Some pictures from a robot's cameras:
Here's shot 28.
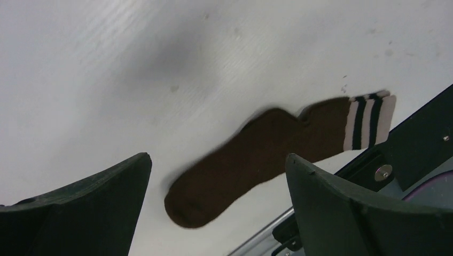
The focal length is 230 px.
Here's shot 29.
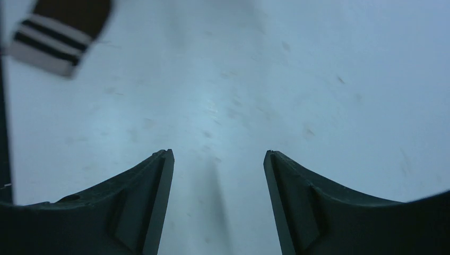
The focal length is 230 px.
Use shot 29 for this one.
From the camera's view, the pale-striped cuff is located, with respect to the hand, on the left.
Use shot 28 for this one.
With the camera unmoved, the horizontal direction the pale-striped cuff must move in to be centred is left.
